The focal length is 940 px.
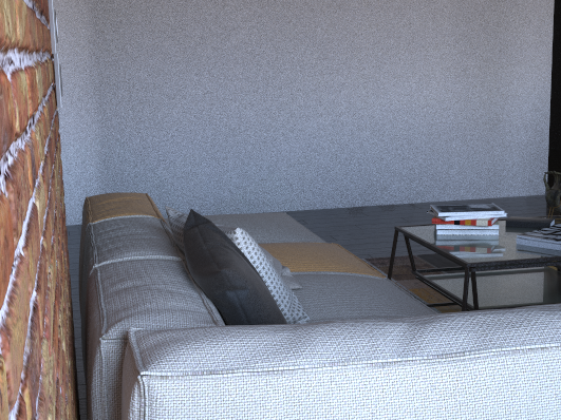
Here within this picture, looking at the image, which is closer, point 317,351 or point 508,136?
point 317,351

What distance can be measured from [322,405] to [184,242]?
0.92m

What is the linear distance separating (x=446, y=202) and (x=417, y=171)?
1.05ft

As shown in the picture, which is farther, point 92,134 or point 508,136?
point 508,136

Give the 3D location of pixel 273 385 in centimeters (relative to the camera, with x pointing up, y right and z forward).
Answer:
(-31, -1, 166)

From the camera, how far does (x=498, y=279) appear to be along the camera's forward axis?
406 cm

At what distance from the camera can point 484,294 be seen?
3809mm

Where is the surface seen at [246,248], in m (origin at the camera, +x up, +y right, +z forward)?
(-0.10, -0.09, 2.53)

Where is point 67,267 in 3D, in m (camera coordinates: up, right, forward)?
(-0.14, -0.53, 2.31)

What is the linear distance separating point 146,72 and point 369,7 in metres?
1.67

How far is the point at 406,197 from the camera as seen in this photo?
720 centimetres

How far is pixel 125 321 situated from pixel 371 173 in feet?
17.4

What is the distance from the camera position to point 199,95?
22.1 ft

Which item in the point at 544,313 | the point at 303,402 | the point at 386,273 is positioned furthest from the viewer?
the point at 386,273

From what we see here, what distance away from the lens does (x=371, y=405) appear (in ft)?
5.56

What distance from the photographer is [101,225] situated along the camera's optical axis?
10.2 feet

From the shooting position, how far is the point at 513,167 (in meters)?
7.35

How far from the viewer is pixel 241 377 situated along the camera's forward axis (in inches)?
65.0

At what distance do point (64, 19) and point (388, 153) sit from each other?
2548mm

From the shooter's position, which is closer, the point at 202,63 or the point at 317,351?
the point at 317,351

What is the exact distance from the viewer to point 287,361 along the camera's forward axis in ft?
5.52

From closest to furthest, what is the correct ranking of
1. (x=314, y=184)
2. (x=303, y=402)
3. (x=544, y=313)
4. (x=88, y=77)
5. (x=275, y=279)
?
1. (x=303, y=402)
2. (x=544, y=313)
3. (x=275, y=279)
4. (x=88, y=77)
5. (x=314, y=184)

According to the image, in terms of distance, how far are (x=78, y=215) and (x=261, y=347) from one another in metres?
5.17
